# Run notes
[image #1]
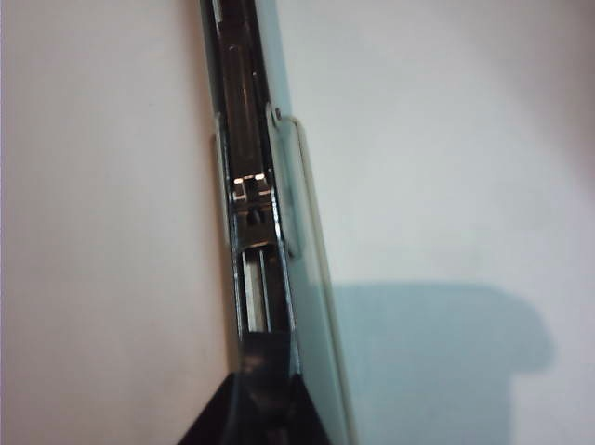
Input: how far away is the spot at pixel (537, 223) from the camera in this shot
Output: 15.1 cm
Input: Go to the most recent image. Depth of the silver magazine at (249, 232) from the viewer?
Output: 13.1 cm
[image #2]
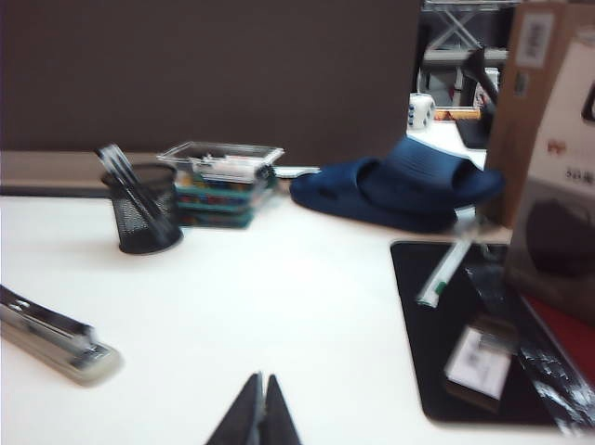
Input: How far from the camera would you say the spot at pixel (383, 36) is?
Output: 70.8 cm
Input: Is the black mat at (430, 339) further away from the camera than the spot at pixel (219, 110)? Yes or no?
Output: No
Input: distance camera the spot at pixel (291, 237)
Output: 58.7 cm
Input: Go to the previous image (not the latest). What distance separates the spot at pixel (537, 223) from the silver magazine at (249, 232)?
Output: 10.2 cm
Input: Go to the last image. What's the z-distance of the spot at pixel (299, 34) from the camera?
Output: 70.9 cm
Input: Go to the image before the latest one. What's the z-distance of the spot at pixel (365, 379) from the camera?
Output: 14.0 cm
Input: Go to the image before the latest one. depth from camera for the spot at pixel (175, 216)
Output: 16.7 cm
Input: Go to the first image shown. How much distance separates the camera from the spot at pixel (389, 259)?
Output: 15.2 cm
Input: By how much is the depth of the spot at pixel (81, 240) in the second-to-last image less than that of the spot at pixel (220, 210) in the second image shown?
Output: 45.9 cm
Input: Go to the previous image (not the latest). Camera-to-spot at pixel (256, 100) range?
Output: 14.6 cm
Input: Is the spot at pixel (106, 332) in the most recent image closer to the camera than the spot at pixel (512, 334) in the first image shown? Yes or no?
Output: No
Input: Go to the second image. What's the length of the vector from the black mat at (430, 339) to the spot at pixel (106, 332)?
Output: 30.5 cm
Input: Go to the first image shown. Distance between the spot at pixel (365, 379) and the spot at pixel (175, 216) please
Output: 9.4 cm
